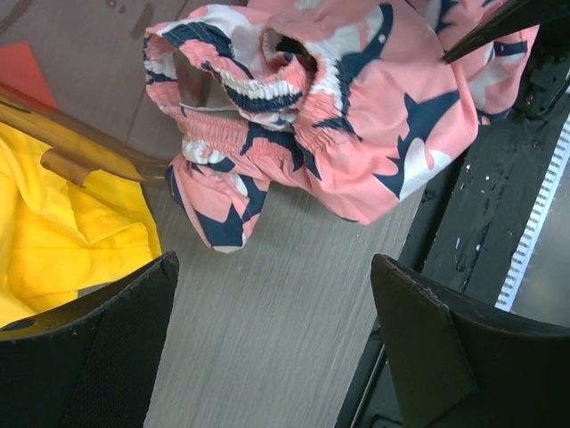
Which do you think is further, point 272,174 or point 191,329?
point 191,329

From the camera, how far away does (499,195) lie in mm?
430

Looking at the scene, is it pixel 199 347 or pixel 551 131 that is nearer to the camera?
pixel 199 347

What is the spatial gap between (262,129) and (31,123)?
0.662 feet

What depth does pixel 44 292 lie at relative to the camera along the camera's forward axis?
1.204 feet

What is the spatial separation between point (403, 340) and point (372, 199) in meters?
0.162

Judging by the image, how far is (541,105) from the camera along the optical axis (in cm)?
42.5

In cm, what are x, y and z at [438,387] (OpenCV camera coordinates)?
(3.9, 4.3, 8.8)

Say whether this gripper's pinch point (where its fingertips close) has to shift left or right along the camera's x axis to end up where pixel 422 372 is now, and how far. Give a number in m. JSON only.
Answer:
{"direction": "right", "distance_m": 0.042}

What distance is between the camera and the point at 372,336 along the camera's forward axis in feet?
1.415

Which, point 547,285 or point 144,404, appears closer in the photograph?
point 144,404

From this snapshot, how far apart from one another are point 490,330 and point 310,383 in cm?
39.1

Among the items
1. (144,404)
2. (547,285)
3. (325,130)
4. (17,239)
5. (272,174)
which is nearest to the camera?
(144,404)

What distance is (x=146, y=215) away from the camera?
378 millimetres

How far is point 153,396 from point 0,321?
0.572 feet

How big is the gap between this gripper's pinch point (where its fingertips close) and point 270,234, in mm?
257

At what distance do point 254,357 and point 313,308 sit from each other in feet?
0.295

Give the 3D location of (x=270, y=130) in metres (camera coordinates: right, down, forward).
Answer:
(-0.012, -0.065, 0.266)

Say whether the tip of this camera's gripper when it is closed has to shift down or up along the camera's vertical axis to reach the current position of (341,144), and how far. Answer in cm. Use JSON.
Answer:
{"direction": "up", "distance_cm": 6.7}

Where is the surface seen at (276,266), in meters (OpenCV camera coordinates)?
(-0.011, 0.058, 0.408)

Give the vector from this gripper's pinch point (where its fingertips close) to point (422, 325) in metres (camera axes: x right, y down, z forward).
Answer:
(0.041, 0.012, -0.053)

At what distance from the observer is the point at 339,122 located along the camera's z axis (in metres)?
0.230

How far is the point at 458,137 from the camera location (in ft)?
0.811

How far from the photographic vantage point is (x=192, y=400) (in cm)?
40.1

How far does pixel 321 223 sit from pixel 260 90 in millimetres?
222

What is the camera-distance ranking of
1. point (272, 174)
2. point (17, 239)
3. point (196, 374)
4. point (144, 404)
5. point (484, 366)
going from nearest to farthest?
point (484, 366) < point (144, 404) < point (272, 174) < point (17, 239) < point (196, 374)

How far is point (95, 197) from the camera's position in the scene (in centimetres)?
36.4
